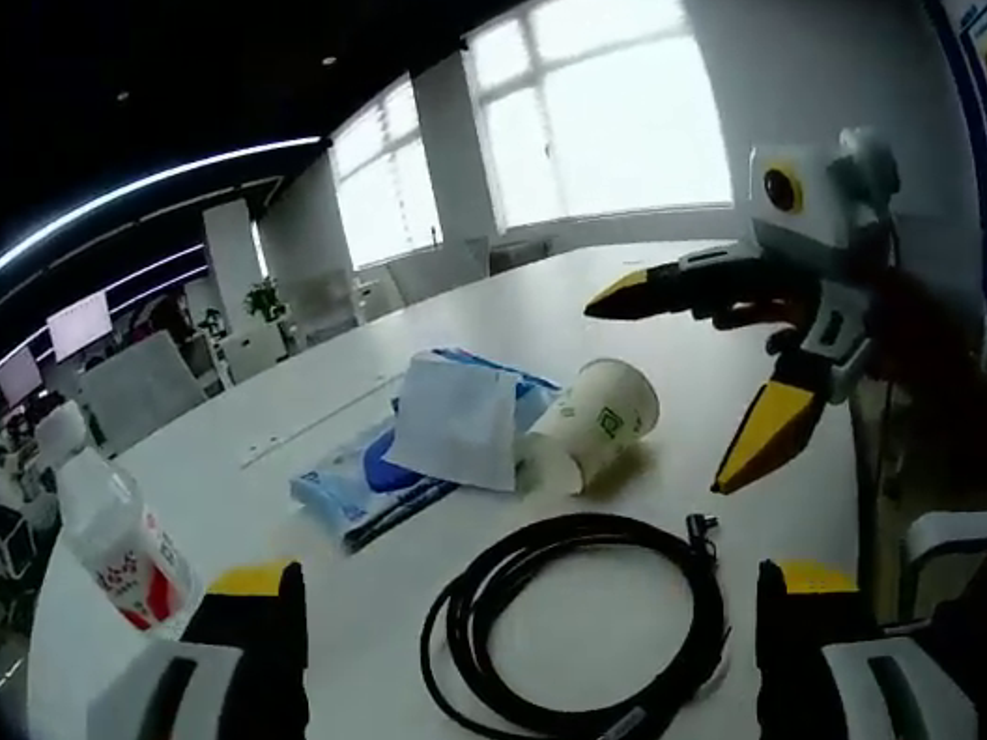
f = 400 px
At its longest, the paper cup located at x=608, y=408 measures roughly 0.10 metres.
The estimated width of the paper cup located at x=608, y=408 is 0.06 metres.
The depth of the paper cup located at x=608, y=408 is 0.25 metres.
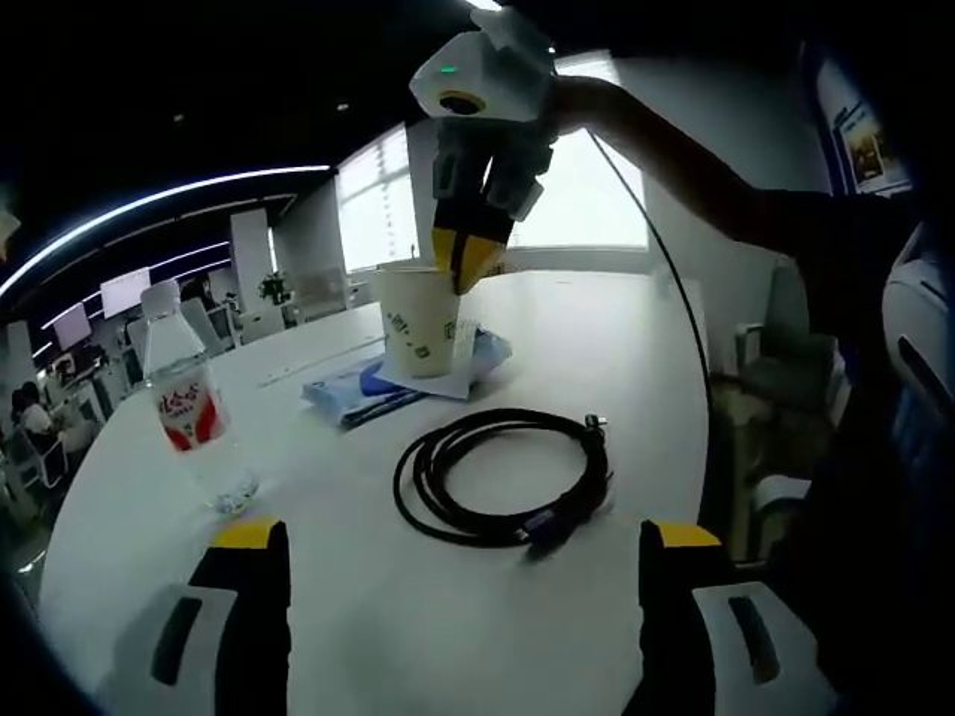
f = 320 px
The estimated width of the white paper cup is 0.05 metres.
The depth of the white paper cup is 0.22 metres.
